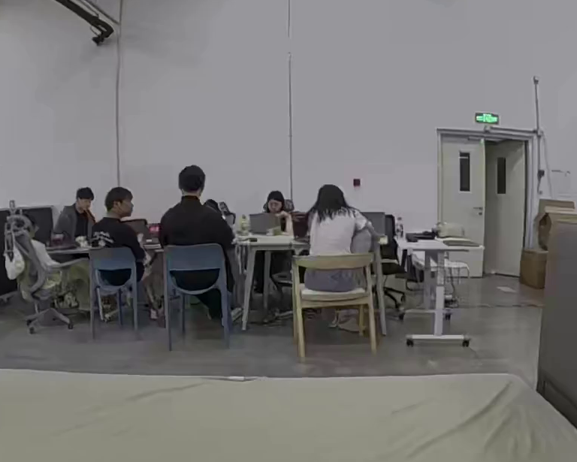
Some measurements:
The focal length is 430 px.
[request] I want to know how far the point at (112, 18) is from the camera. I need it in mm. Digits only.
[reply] 5829
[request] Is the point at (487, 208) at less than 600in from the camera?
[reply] yes
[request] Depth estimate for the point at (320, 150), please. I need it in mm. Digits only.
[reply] 5921
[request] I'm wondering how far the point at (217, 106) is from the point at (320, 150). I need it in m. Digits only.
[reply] 1.598
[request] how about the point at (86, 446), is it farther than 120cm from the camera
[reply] no
